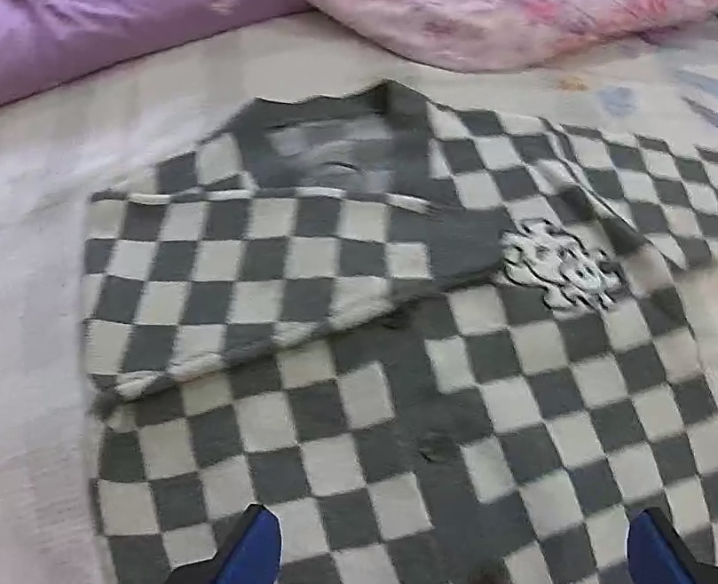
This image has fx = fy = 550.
How far into the scene is the grey-and-white checkered cardigan at pixel <418, 367>, counting from the camera? (in mm)
462 mm

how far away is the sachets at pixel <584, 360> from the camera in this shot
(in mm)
I can't find the sachets in this picture.

